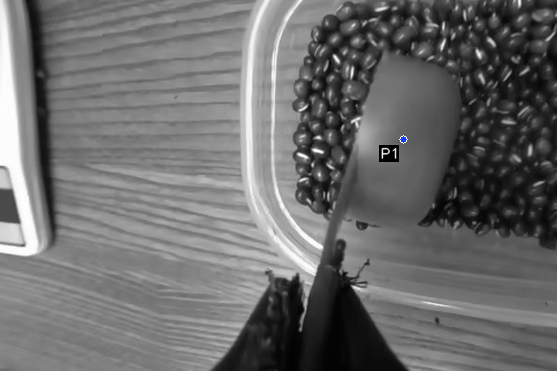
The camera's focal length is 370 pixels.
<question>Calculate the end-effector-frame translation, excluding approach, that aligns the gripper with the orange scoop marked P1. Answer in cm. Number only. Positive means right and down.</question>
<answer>2.5, -3.1</answer>
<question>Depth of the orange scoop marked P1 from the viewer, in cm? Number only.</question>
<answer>11.2</answer>
